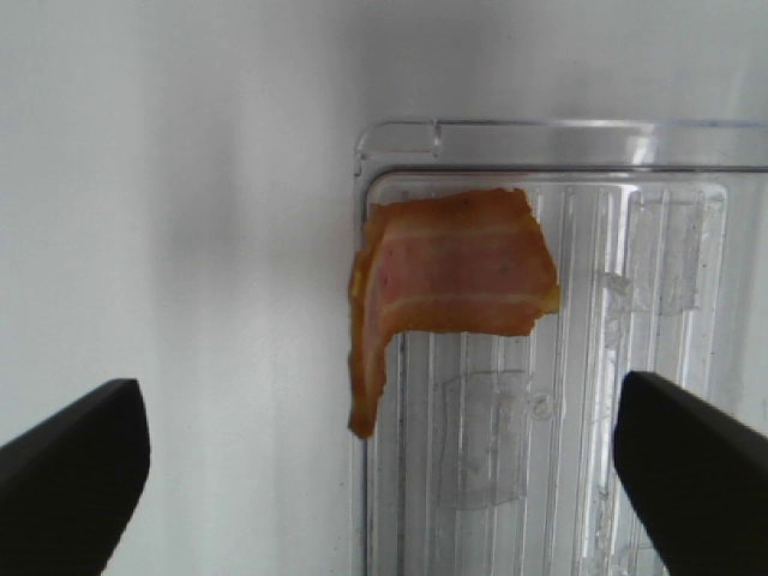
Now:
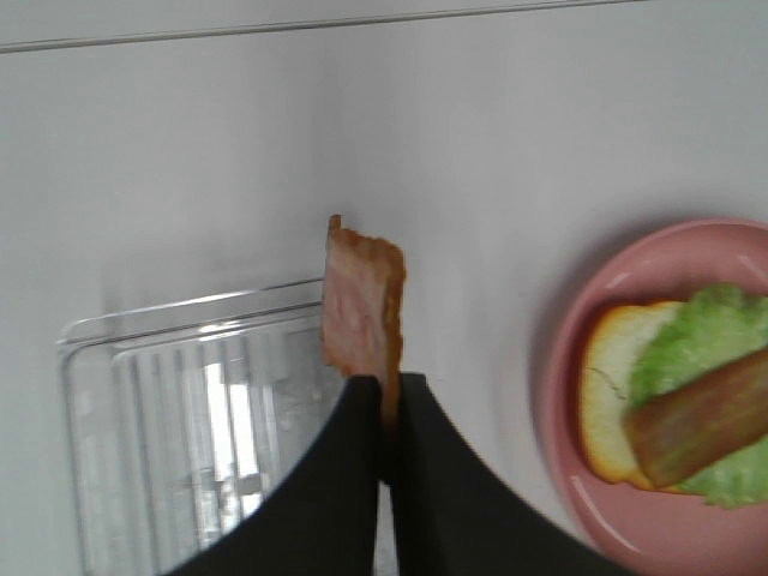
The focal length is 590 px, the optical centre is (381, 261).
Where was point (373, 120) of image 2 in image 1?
out of view
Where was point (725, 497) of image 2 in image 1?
out of view
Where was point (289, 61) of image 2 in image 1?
out of view
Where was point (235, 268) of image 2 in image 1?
[579, 84]
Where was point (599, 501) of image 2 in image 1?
out of view
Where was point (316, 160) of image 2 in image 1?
out of view
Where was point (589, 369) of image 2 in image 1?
out of view
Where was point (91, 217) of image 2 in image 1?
out of view
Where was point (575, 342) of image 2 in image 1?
out of view
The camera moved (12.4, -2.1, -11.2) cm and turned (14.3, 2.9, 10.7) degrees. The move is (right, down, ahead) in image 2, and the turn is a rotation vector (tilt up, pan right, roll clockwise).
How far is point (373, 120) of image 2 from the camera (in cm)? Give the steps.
In image 1: out of view, so can't triangulate
Estimated depth ≈ 33.2 cm
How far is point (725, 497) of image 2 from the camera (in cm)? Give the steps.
In image 1: out of view, so can't triangulate
Estimated depth ≈ 31.2 cm
